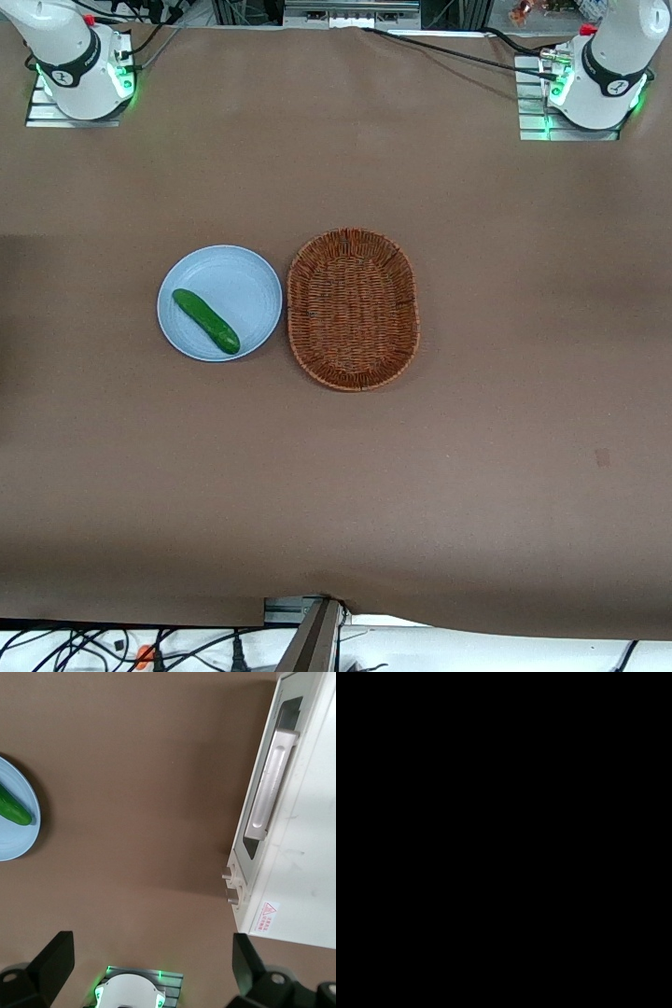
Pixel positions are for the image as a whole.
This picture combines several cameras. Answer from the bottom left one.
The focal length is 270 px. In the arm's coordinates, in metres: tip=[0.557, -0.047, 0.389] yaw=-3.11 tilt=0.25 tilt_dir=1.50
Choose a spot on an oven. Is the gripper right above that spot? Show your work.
Oven: pixel (326, 812)
Where the gripper would land: (175, 793)
Error right in the image ≈ 0.181 m
Error up in the image ≈ 0.019 m (measured parallel to the ground, though from here the point appears below the landing spot)
Image right, in the arm's axes = (cos(yaw), sin(yaw)) = (cos(-3.11), sin(-3.11)) = (-1.000, -0.032)
Image up, in the arm's axes = (-sin(yaw), cos(yaw)) = (0.032, -1.000)
Move = error right × image right + error up × image up = 0.181 × (-1.000, -0.032) + 0.019 × (0.032, -1.000) = (-0.180, -0.025) m
New position = tip + move = (0.557, -0.047) + (-0.180, -0.025) = (0.377, -0.072) m
Distance to move = √((-0.180)² + (-0.025)²) = 0.182 m
Lined up (within 0.02 m)? 0.182 ≥ 0.02, so no
